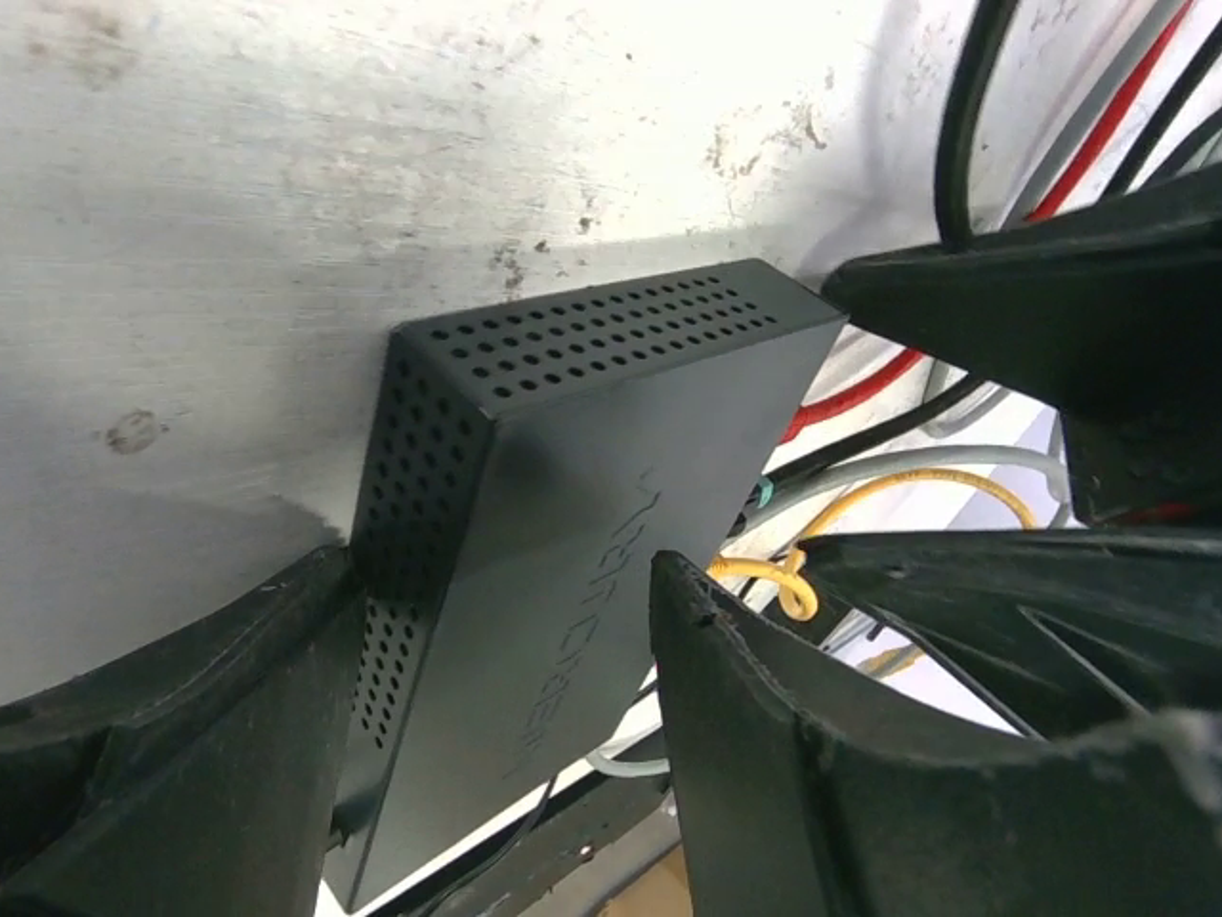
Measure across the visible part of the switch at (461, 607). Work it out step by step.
Actual size ~ 12.5 cm
Edges: (346, 814), (646, 277)
Size in pixels = sqrt((646 - 346)**2 + (814 - 277)**2) = 615 px
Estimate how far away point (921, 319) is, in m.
0.20
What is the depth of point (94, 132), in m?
0.08
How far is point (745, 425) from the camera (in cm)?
17.1
